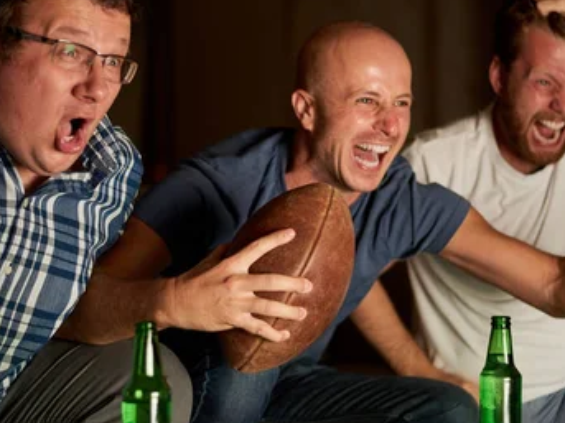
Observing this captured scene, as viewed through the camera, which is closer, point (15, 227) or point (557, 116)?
point (15, 227)

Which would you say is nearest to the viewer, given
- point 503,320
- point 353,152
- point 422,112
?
point 503,320

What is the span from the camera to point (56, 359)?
204 cm

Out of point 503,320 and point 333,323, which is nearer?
point 503,320

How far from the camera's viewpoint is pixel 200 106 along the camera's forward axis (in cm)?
631

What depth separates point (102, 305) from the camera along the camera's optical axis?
6.41 ft

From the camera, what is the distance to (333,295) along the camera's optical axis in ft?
6.29

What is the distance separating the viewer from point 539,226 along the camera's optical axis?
2706mm

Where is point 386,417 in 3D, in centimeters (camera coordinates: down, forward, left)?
(39, 230, -20)

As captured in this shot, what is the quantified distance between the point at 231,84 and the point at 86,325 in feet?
14.3

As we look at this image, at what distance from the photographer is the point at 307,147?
2.40 metres

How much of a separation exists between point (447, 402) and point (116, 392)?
71 cm

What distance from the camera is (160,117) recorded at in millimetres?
6312

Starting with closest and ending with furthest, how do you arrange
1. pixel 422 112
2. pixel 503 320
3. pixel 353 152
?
pixel 503 320, pixel 353 152, pixel 422 112

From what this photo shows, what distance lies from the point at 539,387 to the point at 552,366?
6cm

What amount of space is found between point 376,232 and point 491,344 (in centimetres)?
53

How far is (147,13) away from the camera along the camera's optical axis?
620cm

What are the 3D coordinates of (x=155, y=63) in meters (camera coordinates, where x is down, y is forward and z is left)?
(-0.78, 6.29, 0.67)

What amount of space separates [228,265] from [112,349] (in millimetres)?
356

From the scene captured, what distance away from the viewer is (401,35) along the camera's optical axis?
604cm

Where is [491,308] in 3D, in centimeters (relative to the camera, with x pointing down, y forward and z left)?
(21, 264, -46)

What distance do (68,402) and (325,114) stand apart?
790mm

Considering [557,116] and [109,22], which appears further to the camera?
[557,116]
